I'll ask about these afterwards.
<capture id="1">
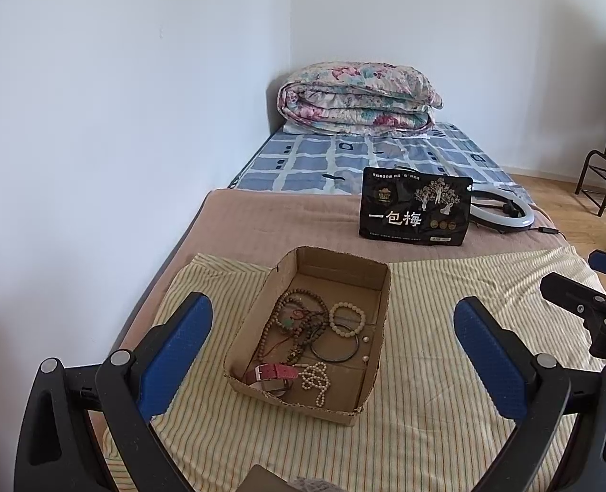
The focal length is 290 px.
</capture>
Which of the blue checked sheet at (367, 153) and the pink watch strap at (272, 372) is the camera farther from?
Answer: That's the blue checked sheet.
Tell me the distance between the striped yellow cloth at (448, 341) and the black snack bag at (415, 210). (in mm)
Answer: roughly 284 millimeters
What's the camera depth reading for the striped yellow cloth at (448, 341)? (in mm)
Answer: Depth: 394 millimeters.
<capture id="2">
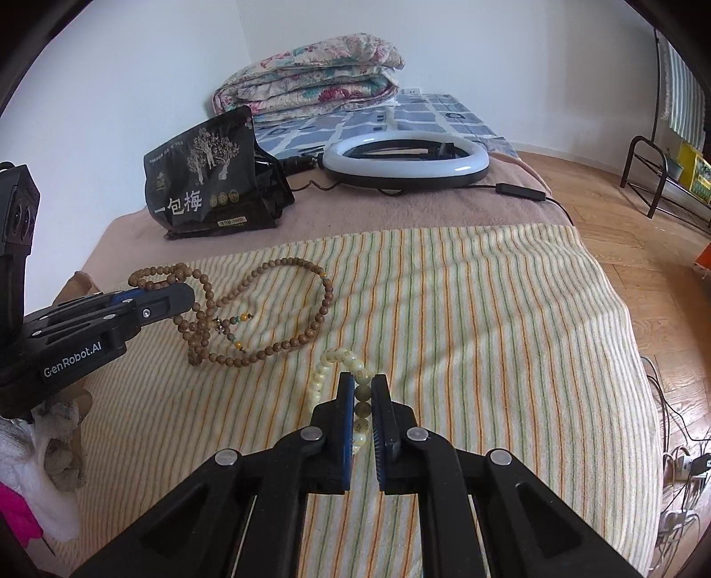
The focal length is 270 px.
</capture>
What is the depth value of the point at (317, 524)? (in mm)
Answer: I'd say 115 millimeters.
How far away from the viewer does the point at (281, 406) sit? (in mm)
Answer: I'd estimate 165 millimeters.
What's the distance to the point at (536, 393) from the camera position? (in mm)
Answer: Somewhere near 140 millimeters.
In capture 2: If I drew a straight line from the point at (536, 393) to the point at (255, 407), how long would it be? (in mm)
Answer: Straight line: 184 millimeters.
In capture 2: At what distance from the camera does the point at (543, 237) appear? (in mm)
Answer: That's 223 millimeters.
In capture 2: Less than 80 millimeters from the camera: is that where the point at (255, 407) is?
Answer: nope
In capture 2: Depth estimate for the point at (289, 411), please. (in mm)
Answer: I'd say 162 millimeters.
